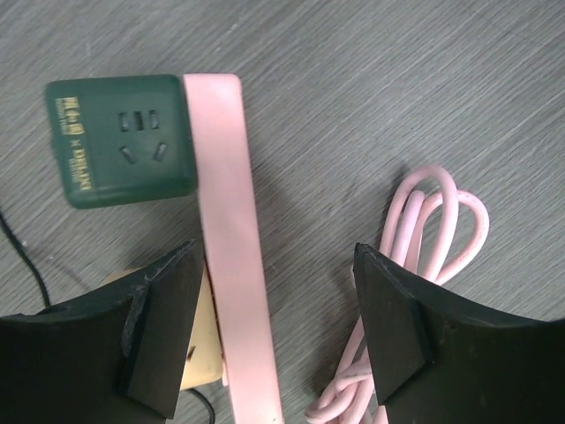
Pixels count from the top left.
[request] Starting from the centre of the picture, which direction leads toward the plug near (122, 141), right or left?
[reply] left
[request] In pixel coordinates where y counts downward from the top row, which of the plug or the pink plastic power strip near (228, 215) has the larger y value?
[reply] the pink plastic power strip
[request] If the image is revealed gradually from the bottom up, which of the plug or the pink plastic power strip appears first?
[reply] the pink plastic power strip
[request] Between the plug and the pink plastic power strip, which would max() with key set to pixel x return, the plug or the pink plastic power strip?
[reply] the pink plastic power strip
